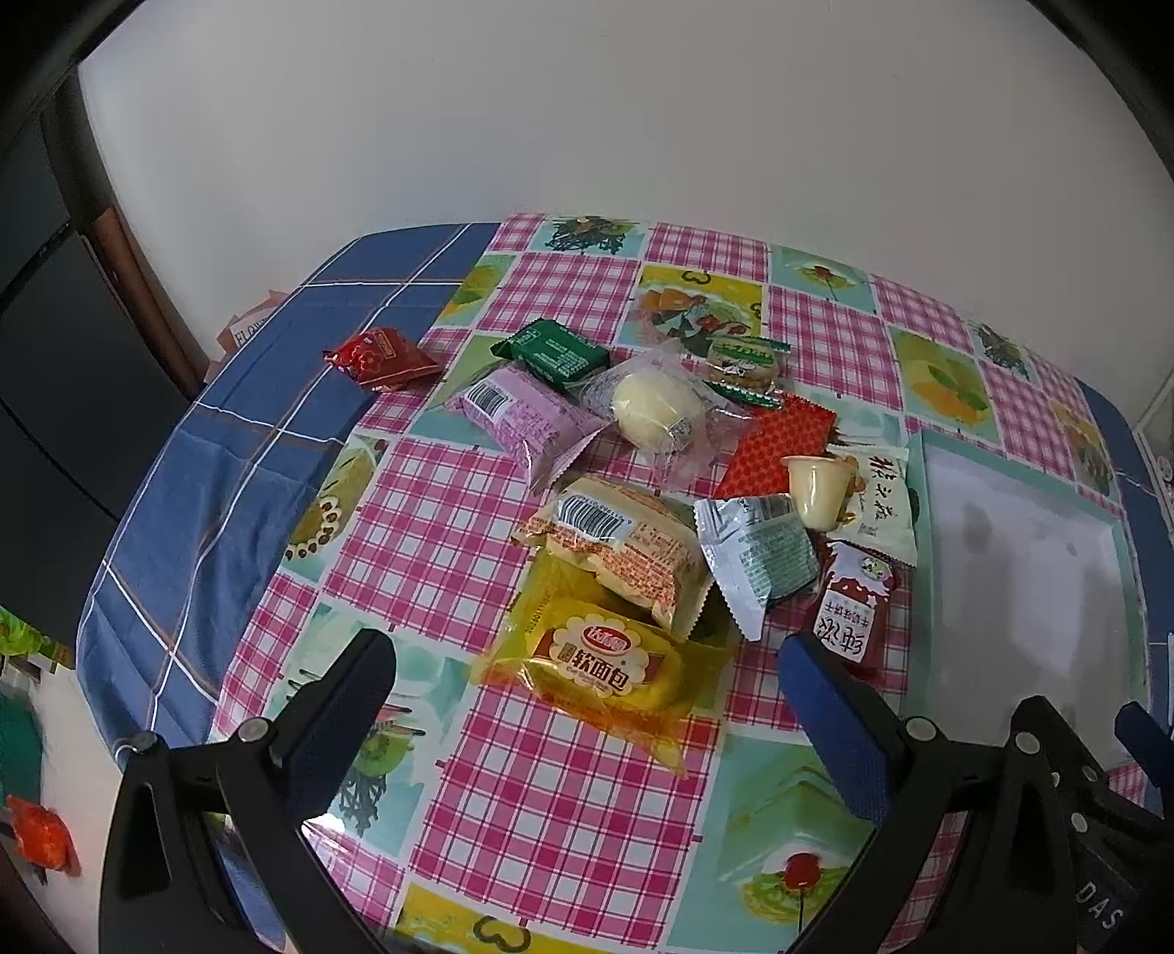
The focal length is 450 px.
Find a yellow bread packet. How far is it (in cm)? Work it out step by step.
Position in the image: (613, 531)
Edges: (553, 498), (706, 595)
Span in pixels = √((706 - 553)² + (595 - 498)²) = 181 px
Physical span ≈ 9.1 cm
Distance from the camera = focal length · physical span / span in pixels = 450 · 9.1 / 181 = 22.6 cm
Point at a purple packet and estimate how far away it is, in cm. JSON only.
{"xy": [536, 425], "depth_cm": 26.1}
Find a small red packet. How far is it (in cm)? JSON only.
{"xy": [381, 359], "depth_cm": 30.9}
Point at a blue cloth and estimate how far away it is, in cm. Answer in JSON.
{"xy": [258, 485], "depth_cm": 30.0}
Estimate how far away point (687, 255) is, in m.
0.392
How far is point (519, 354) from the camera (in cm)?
32.0
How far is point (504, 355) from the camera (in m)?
0.331
